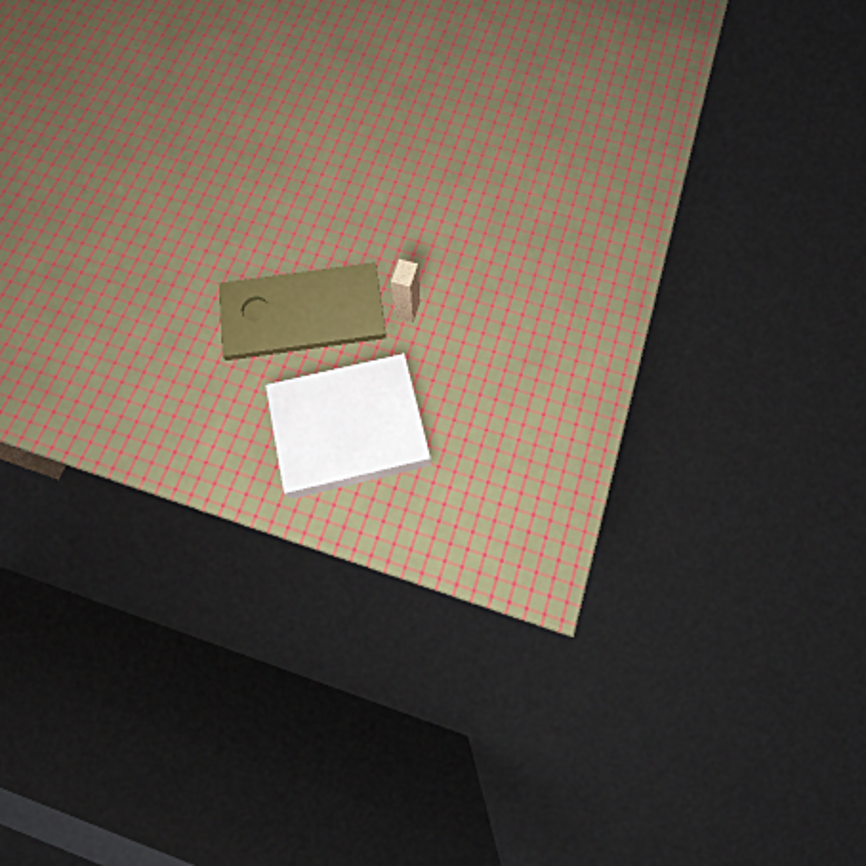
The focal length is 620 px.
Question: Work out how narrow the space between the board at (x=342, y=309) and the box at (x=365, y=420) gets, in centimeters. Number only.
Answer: 4

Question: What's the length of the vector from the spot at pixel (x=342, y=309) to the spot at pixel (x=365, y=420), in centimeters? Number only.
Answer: 14

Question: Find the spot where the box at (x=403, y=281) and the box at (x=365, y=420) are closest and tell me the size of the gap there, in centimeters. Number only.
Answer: 5

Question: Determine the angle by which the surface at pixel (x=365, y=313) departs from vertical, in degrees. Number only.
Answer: 90

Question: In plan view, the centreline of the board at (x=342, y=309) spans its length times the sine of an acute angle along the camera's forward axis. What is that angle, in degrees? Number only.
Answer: 9

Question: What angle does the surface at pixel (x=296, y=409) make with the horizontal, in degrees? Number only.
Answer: 0

